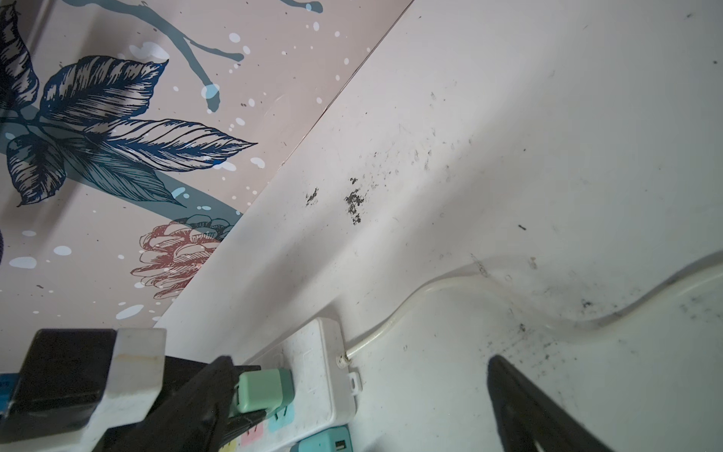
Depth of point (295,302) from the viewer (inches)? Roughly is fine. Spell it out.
Twelve inches
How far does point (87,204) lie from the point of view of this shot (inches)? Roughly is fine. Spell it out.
Eighteen inches
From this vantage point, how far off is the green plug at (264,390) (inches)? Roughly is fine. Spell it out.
Eight inches
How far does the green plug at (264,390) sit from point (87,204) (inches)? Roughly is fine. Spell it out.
Twenty inches
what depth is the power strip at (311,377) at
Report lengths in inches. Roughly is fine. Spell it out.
Nine inches
